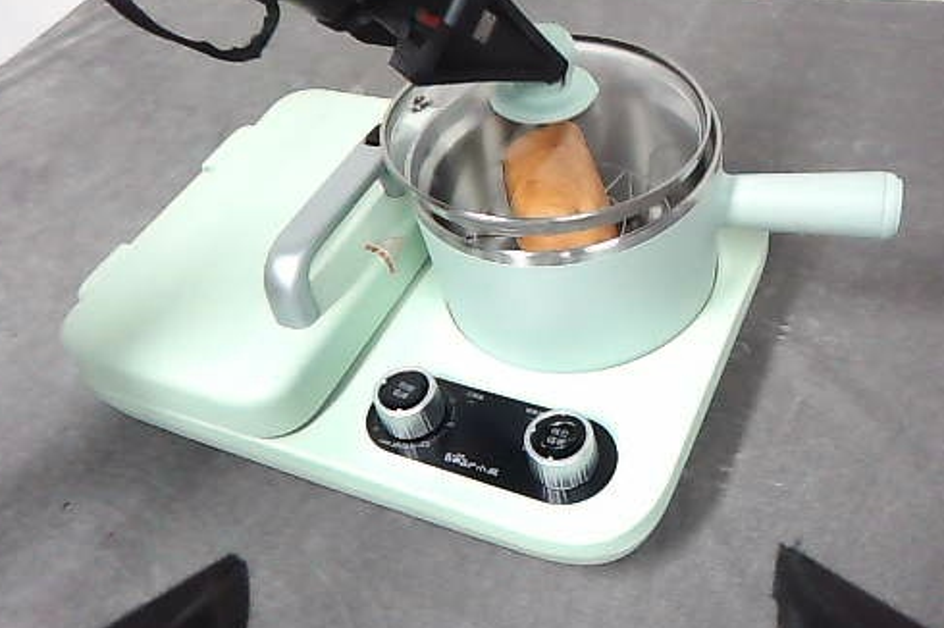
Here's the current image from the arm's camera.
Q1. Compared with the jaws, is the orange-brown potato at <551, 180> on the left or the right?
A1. right

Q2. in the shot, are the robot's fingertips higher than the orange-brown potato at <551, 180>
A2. no

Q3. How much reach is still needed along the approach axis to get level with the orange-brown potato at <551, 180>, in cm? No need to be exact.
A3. 32 centimeters

